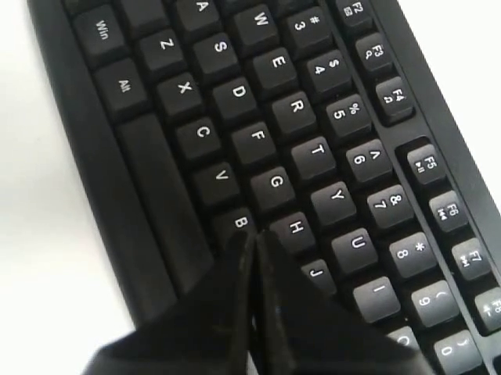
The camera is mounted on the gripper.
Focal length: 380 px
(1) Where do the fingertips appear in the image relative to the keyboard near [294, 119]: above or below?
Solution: Below.
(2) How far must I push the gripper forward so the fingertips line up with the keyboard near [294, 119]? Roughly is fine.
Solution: 2 inches.
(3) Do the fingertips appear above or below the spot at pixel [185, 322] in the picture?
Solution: Above.
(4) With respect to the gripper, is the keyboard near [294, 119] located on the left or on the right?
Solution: Right.
